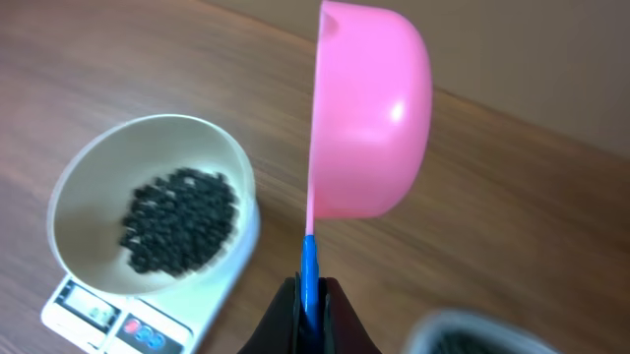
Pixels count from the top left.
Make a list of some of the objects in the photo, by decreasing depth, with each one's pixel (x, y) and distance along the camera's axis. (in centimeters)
- black beans: [175, 223], 30.9 cm
- white kitchen scale: [177, 321], 30.2 cm
- white bowl: [88, 204], 29.3 cm

